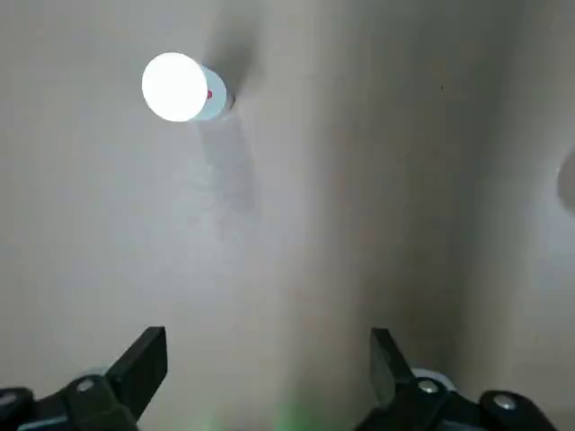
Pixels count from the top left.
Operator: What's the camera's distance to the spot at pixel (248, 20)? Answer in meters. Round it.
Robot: 0.46 meters.
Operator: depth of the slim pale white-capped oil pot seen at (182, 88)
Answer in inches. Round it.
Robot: 12 inches.
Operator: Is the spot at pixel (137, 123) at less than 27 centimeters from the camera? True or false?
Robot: False.
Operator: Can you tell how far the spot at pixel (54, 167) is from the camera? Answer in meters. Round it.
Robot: 0.51 meters.
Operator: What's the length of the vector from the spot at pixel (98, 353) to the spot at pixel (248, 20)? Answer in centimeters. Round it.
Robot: 58 centimeters.
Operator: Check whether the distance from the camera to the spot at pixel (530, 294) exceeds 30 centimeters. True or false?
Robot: True.
